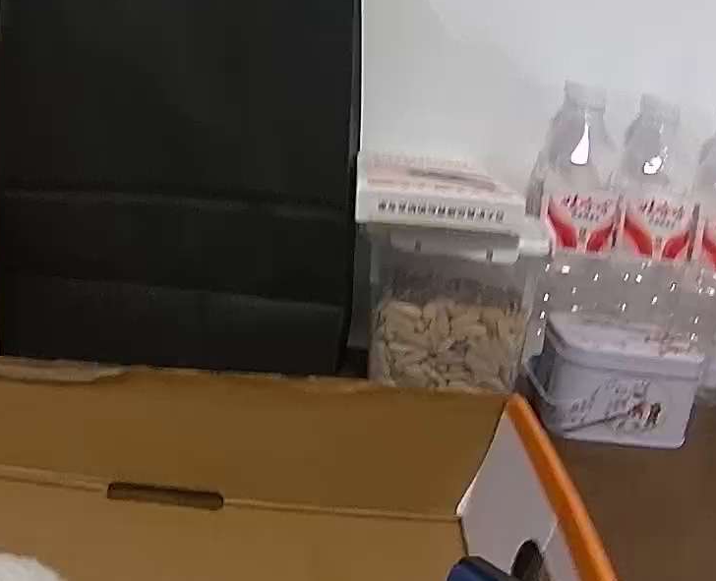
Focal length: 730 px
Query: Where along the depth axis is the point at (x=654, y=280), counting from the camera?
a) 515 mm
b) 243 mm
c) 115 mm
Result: a
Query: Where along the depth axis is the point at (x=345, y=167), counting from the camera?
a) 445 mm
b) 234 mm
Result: a
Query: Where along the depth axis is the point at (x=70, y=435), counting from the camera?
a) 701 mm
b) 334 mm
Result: b
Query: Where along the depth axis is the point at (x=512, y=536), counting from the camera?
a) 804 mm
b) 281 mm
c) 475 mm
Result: b
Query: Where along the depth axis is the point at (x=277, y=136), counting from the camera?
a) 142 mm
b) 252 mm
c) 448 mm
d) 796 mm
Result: c
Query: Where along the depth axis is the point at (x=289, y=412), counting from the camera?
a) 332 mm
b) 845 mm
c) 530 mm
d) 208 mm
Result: a
